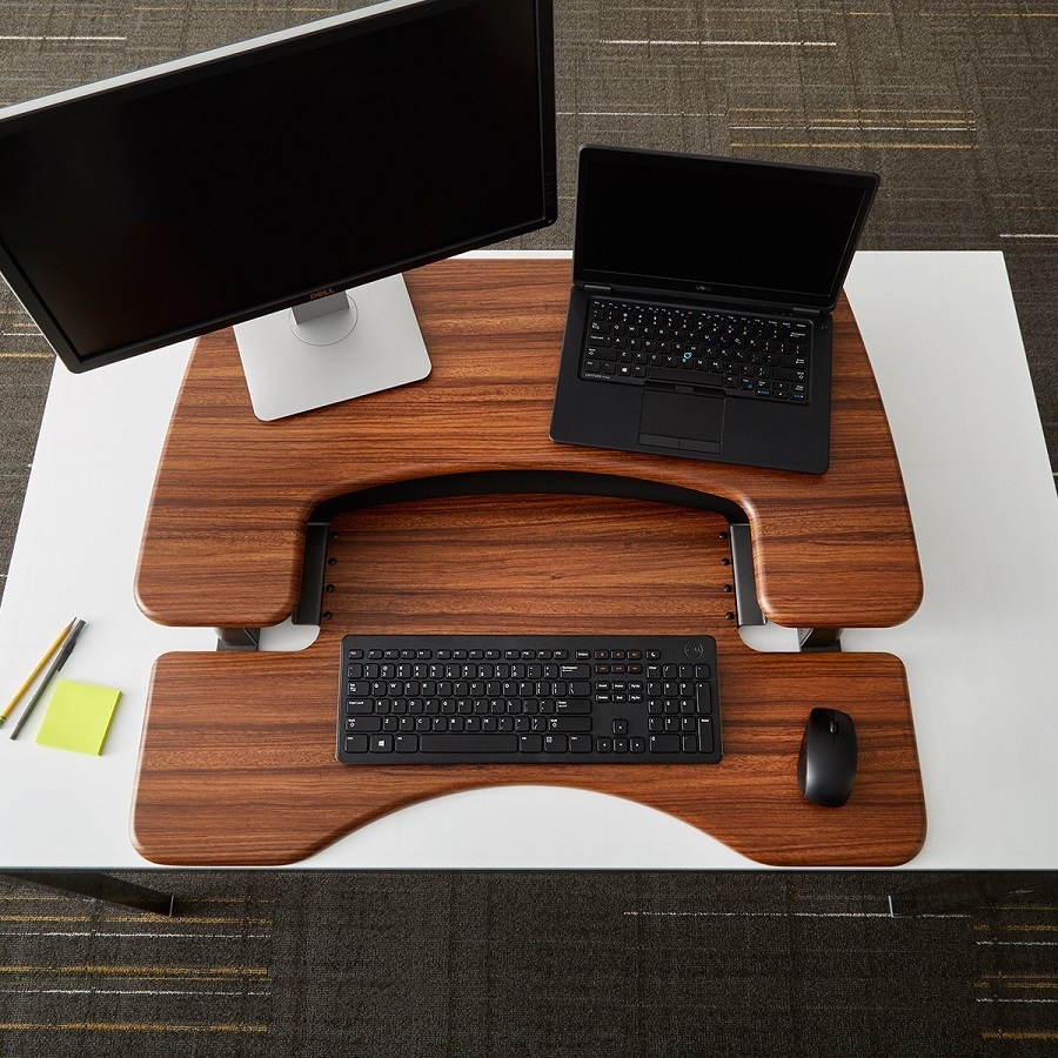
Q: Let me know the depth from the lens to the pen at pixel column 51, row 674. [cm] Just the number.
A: 176.9
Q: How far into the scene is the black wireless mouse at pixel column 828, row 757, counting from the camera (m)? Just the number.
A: 1.662
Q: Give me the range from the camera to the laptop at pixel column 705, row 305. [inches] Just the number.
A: 69.6
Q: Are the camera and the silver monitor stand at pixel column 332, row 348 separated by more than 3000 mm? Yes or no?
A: No
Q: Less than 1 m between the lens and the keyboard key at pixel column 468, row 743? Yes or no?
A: No
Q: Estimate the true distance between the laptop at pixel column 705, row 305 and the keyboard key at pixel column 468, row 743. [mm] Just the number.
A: 576
